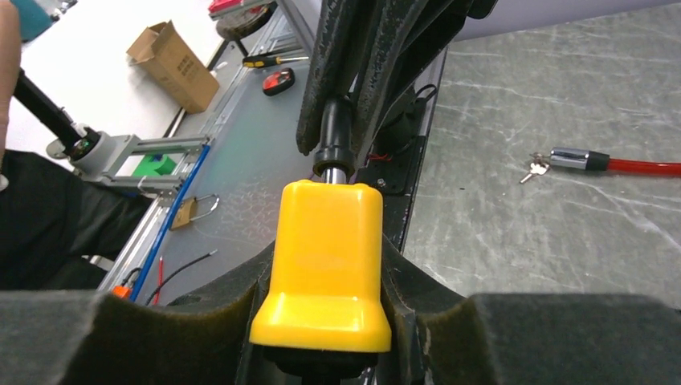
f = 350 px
The padlock at x=184, y=213 and the key at x=538, y=168: which one is nearer to the camera?

The key.

Give me the range from the camera to pixel x=232, y=167. Give it in inches.

28.5 in.

I need to know if pixel x=605, y=277 is closer than 8 in to the camera.

No.

the depth at pixel x=57, y=32 (inches)?

83.4 in.

Which is the closer of the two, pixel x=162, y=99 or pixel x=299, y=23?

Pixel x=299, y=23.

Depth difference? pixel x=191, y=275 vs. pixel x=356, y=359. Give it in inches.

20.3 in.

Using depth, how far is the key at x=538, y=168 from the padlock at x=184, y=213 (inches)?

24.2 in.

How far is pixel x=605, y=277 located from pixel x=232, y=167 (inches)?

25.2 in.

